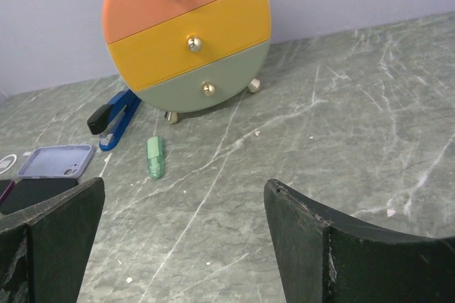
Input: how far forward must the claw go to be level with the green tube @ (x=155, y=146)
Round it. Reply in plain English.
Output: The along-axis distance from the fingertips to the green tube @ (x=155, y=146) works out to 0.21 metres.
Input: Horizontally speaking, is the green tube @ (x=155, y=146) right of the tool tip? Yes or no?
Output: no
